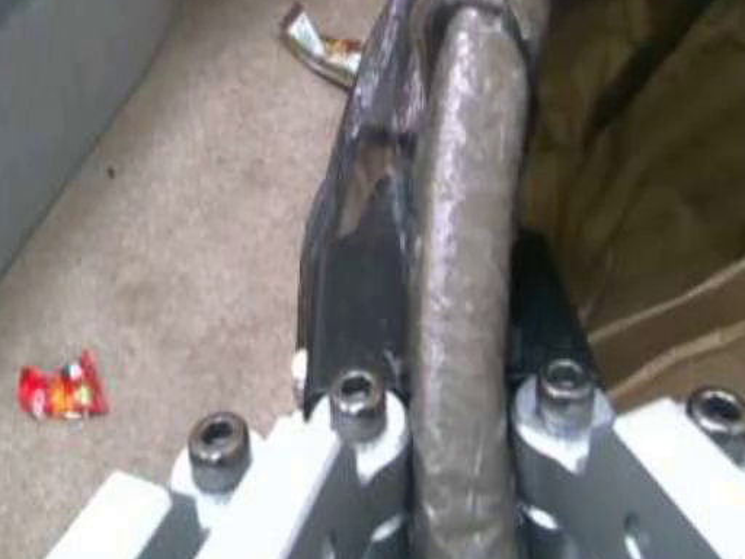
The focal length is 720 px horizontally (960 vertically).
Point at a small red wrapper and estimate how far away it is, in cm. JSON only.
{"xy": [61, 387], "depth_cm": 62.9}
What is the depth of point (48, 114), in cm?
74.6
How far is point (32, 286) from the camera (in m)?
0.709
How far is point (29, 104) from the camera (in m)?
0.716
